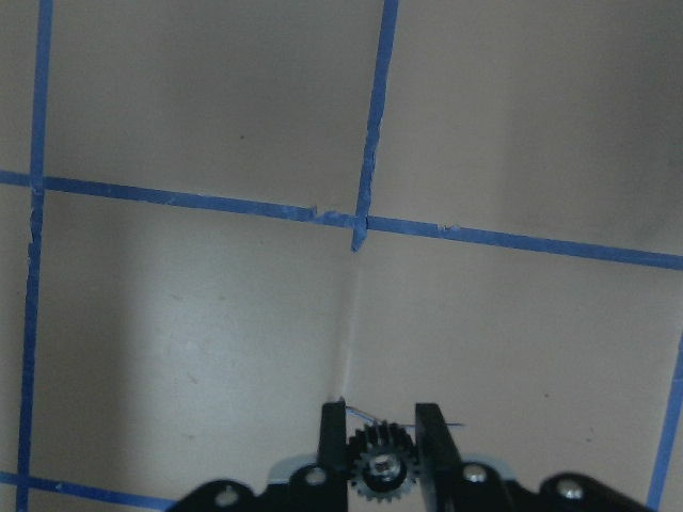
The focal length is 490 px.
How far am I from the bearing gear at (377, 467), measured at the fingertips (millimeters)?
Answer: The bearing gear at (377, 467) is 10mm away.
